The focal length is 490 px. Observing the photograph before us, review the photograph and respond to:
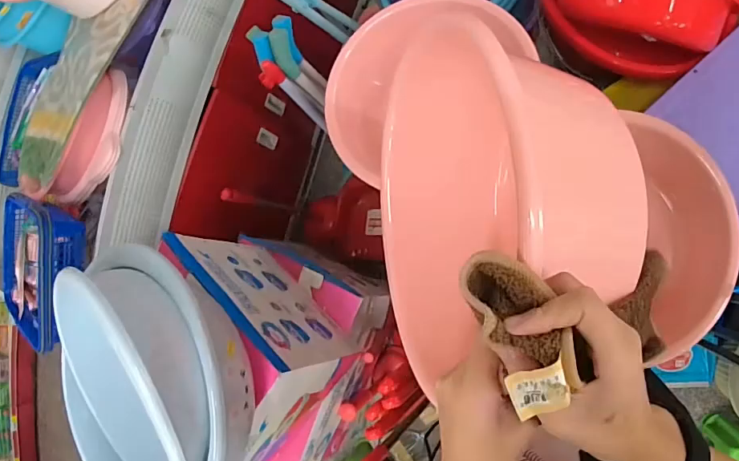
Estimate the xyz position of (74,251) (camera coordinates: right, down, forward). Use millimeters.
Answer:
(-529, 12, 767)

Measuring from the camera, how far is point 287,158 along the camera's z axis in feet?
4.43

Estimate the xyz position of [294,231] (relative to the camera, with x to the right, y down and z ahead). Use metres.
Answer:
(-0.225, 0.000, 1.470)

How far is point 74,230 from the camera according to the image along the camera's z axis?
2.499ft

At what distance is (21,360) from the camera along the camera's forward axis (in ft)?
6.16

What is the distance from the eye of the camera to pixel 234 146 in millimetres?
1086

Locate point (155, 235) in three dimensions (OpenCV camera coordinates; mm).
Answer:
(-444, -6, 956)

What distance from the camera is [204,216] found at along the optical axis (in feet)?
3.29

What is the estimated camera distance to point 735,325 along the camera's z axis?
1019 mm

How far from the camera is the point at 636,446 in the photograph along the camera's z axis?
9.14 inches

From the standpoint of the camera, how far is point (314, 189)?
1.59m

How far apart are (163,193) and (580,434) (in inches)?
36.80

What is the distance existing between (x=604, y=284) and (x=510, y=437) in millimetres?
130

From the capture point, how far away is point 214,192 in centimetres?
102.5
